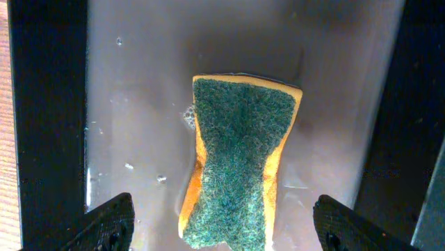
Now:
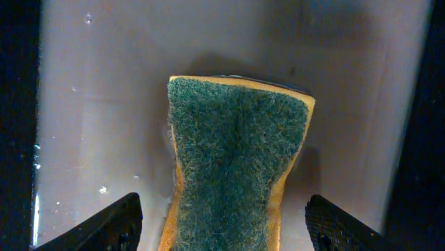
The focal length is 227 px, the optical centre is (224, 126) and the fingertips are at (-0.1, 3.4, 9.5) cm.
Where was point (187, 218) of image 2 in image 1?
[209, 180]
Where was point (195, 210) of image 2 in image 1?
[215, 175]
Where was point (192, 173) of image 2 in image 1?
[213, 148]
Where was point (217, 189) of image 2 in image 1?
[229, 160]
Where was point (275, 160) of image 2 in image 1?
[269, 138]
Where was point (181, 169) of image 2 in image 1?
[204, 145]
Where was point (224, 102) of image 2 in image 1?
[234, 96]
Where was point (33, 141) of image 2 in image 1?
[83, 125]
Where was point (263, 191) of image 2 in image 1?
[259, 160]
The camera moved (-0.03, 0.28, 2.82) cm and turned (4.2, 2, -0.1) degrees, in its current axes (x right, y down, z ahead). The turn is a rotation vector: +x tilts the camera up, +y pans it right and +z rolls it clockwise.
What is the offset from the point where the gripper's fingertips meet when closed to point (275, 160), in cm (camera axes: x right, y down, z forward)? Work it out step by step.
Same point in image 1: (269, 138)
Lens distortion: small
Corrected for the turn = (269, 138) rotated by (-4.2, -2, 0.1) degrees = (261, 155)
Disparity in x = 261 - 275 = -14 px
Pixels from centre = 261 - 224 = 37 px
Depth = (focal length · move right - pixels from centre · move ahead) / disparity = (227 · (-0.03) - 37 · 2.82) / (-14) = (-6.81 - 104.34) / (-14) = -111.15 / (-14) = 7.9 cm
Right of the camera = (x - centre x) · depth / focal length = (275 - 224) · 7.9 / 227 = 1.8 cm
Down from the camera = (y - centre y) · depth / focal length = (160 - 126) · 7.9 / 227 = 1.2 cm
From the fingertips = (right, down, depth) - fingertips = (1.8, 1.2, 7.9) - (-0.1, 3.4, 9.5) = (1.9, -2.2, -1.6) cm
If I closed now, would that point be between the fingertips? no
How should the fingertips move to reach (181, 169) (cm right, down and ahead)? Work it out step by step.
Same point in image 1: (204, 145)
Lens distortion: small, but the parallax is too slight for a reliable depth
Depth by eye ≈ 8.7 cm
Right of the camera = (x - centre x) · depth / focal length = (181 - 224) · 8.7 / 227 = -1.6 cm
Down from the camera = (y - centre y) · depth / focal length = (169 - 126) · 8.7 / 227 = 1.6 cm
From the fingertips = (right, down, depth) - fingertips = (-1.6, 1.6, 8.7) - (-0.1, 3.4, 9.5) = (-1.5, -1.8, -0.8) cm
If I closed now, would that point be between the fingertips? no
